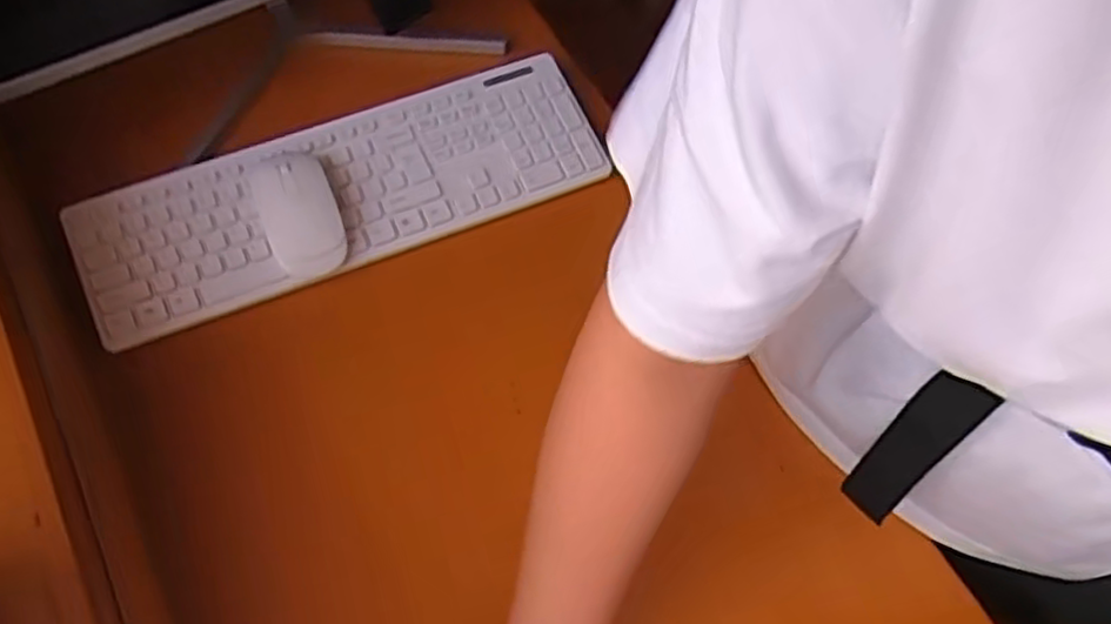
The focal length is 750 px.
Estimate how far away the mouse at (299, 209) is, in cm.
59.1
